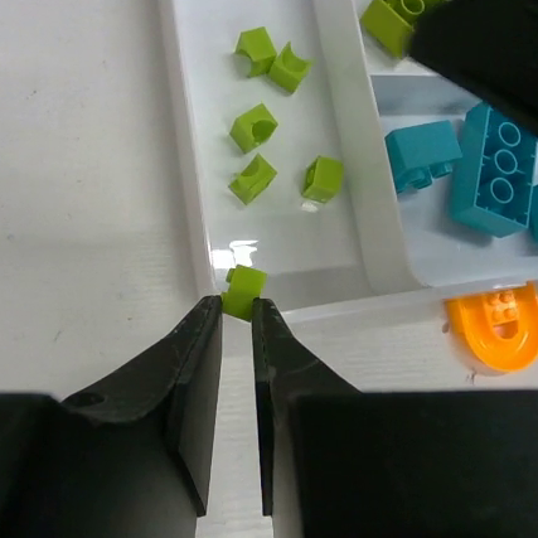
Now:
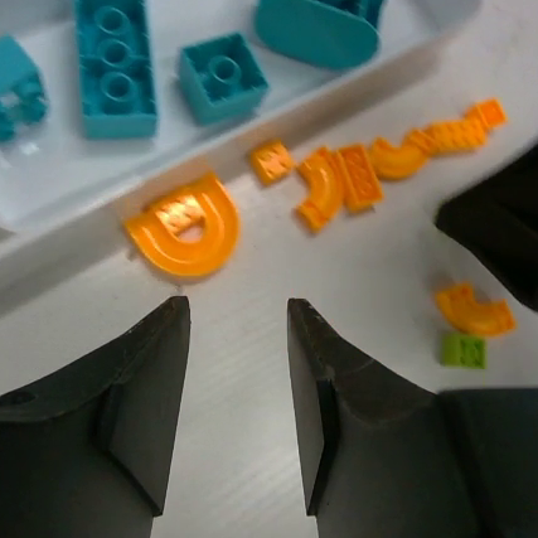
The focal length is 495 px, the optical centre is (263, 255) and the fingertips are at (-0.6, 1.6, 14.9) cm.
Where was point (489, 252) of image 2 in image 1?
out of view
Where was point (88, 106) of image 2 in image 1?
[478, 197]
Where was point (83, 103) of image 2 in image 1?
[477, 194]
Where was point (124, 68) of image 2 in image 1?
[507, 176]
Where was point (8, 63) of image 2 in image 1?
[446, 144]
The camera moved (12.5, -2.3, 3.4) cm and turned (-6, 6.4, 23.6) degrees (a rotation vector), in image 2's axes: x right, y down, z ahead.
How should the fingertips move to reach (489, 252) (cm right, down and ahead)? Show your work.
Match in image 1: out of view, so can't triangulate
Estimated depth ~ 20.7 cm
Right of the camera = (x - centre x) * depth / focal length = (489 - 263) * 20.7 / 495 = 9.5 cm
Down from the camera = (y - centre y) * depth / focal length = (252 - 255) * 20.7 / 495 = -0.1 cm
From the fingertips = (right, down, depth) - fingertips = (9.5, -0.1, 20.7) - (-0.6, 1.6, 14.9) = (10.1, -1.7, 5.8) cm
Would closing now pinch that exact spot? no
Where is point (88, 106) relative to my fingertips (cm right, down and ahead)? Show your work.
Match in image 1: (478, 197)
Lens distortion: small
Corrected for the turn = (478, 197) rotated by (6, -6.4, -23.6) degrees = (371, 78)
Parallax in x = 371 - 88 = 283 px
Pixels from centre = 371 - 263 = 108 px
Depth = (focal length * move right - pixels from centre * move ahead) / parallax = (495 * 12.5 - 108 * 3.4) / 283 = (6187.5 - 367.2) / 283 = 5820.3 / 283 = 20.6 cm
Right of the camera = (x - centre x) * depth / focal length = (88 - 263) * 20.6 / 495 = -7.3 cm
Down from the camera = (y - centre y) * depth / focal length = (106 - 255) * 20.6 / 495 = -6.2 cm
From the fingertips = (right, down, depth) - fingertips = (-7.3, -6.2, 20.6) - (-0.6, 1.6, 14.9) = (-6.7, -7.8, 5.7) cm
Would closing now pinch that exact spot? no
